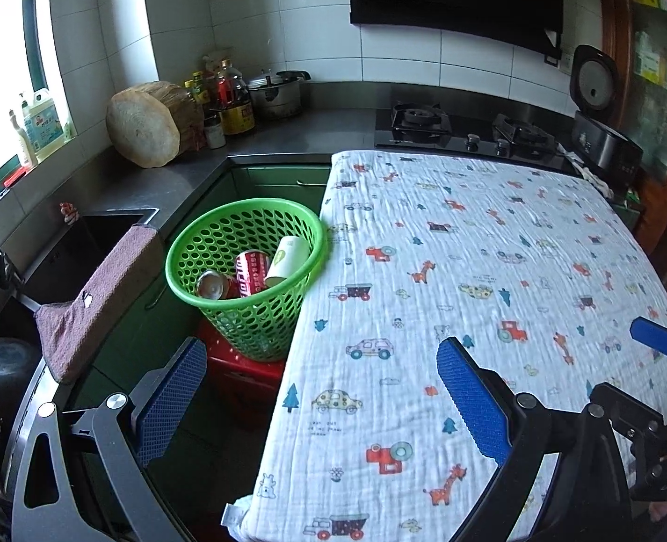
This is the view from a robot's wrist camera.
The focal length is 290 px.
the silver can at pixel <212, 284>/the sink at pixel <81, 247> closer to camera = silver can
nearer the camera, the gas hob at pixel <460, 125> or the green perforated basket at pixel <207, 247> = green perforated basket
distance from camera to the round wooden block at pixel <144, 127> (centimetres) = 68
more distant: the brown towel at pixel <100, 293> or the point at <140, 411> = brown towel at pixel <100, 293>
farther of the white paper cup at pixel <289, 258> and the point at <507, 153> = point at <507, 153>
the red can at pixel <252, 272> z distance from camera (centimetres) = 48
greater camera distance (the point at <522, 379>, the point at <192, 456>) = point at <192, 456>
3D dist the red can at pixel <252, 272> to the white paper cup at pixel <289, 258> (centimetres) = 8
